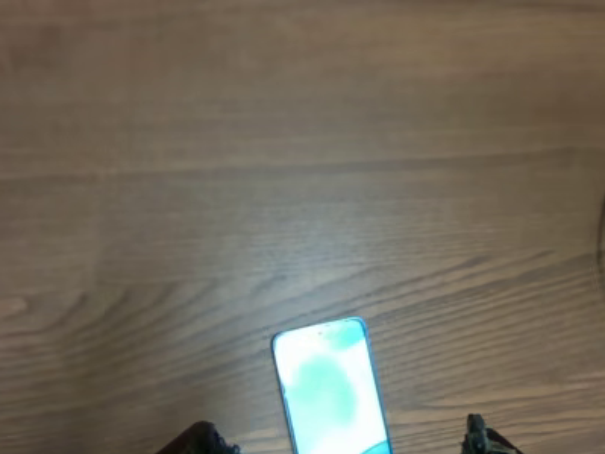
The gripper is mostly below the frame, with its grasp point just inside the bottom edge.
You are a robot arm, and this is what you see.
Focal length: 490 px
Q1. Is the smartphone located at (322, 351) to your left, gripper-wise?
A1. yes

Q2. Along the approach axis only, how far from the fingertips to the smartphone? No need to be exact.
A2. ~25 centimeters

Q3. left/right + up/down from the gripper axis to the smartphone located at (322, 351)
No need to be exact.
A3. left 2 centimeters, down 15 centimeters

